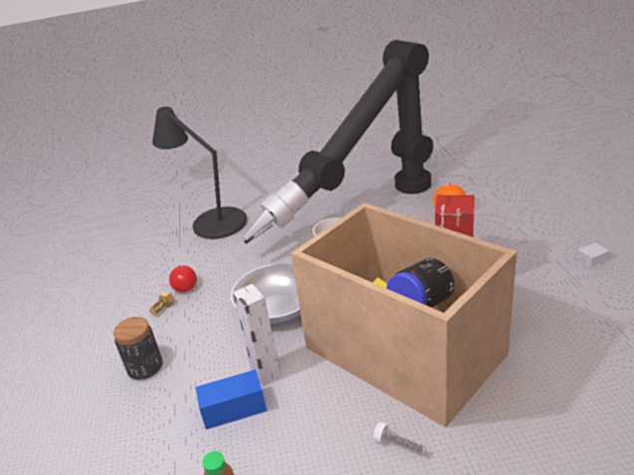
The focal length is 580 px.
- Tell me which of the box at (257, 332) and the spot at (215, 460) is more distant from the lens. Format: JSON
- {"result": "box at (257, 332)"}
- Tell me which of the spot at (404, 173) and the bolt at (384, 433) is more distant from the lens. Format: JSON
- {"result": "spot at (404, 173)"}
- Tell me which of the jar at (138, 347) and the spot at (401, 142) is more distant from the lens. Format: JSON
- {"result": "spot at (401, 142)"}
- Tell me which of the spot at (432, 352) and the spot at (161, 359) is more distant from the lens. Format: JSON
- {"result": "spot at (161, 359)"}
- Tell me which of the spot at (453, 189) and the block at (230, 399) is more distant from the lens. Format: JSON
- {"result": "spot at (453, 189)"}
